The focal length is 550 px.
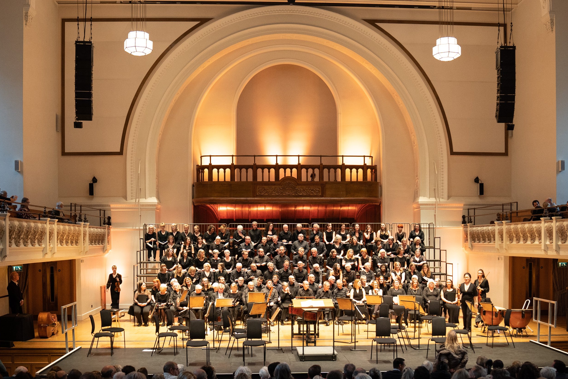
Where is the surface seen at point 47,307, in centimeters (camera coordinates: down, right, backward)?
(322, -645, -1496)

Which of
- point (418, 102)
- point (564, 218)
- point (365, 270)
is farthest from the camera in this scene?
point (418, 102)

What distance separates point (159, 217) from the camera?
694 inches

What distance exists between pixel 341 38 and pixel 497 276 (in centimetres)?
863

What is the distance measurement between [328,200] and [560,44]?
775cm

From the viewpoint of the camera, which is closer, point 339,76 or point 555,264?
point 555,264

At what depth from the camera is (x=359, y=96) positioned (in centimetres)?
1878

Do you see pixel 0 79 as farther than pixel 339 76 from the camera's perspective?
No

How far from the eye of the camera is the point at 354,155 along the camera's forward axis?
18.0m

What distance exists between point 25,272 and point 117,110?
5.56 metres

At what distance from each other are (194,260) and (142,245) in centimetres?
303

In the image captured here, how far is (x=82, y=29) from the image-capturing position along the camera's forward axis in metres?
17.0

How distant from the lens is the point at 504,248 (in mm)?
14014

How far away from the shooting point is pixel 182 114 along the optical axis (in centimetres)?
1806

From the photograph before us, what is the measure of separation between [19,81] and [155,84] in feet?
13.5

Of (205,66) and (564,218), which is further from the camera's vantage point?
(205,66)

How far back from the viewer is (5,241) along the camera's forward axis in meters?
9.86

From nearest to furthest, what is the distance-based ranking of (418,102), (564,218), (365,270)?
(564,218) < (365,270) < (418,102)

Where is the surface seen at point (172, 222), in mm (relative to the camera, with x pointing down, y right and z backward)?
(1066, -3628, -17827)

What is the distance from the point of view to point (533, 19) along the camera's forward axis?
15.7 m

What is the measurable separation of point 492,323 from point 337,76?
1032 cm

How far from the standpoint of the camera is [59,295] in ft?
49.3

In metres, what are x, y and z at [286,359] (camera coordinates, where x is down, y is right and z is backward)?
(3.05, 0.04, -9.85)
